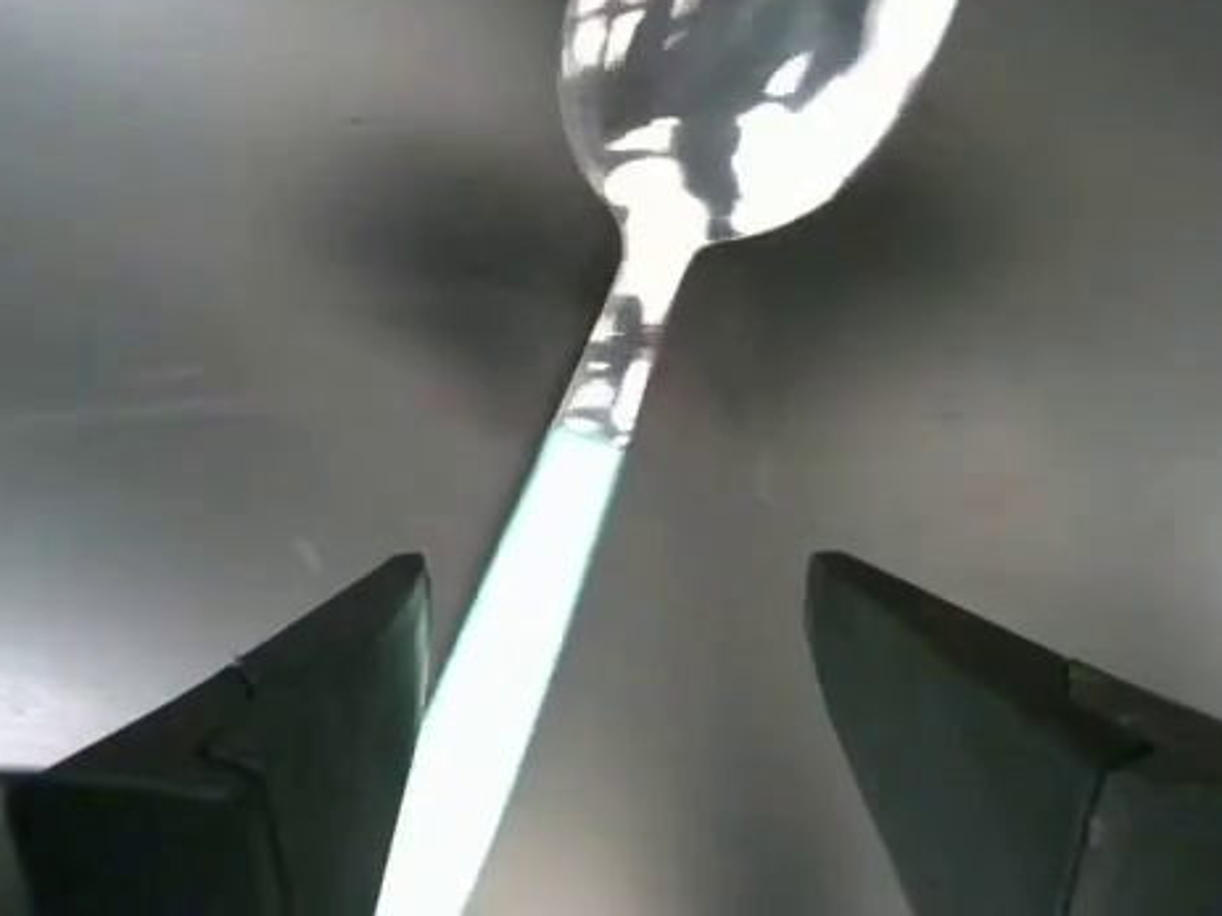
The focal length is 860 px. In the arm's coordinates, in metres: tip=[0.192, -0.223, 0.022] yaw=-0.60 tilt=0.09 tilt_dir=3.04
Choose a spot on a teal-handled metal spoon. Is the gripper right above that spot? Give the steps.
Teal-handled metal spoon: pixel (605, 399)
Where the gripper would land: (626, 486)
Gap right in the picture ~ -0.004 m
Gap up in the picture ~ 0.014 m
Picture right, in the arm's axes = (cos(yaw), sin(yaw)) = (cos(-0.60), sin(-0.60)) = (0.825, -0.565)
Picture up, in the arm's axes = (-sin(yaw), cos(yaw)) = (0.565, 0.825)
Move = gap right * picture right + gap up * picture up = -0.004 * (0.825, -0.565) + 0.014 * (0.565, 0.825) = (0.005, 0.014) m
New position = tip + move = (0.192, -0.223) + (0.005, 0.014) = (0.197, -0.209) m
Length of the move = sqrt(0.005**2 + 0.014**2) = 0.015 m
Lined up (within 0.02 m)? 0.015 < 0.02, so yes
